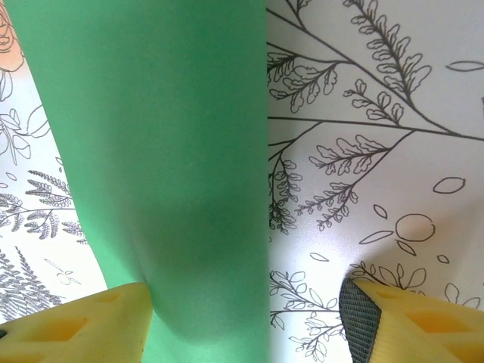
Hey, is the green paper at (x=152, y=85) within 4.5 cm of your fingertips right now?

No.

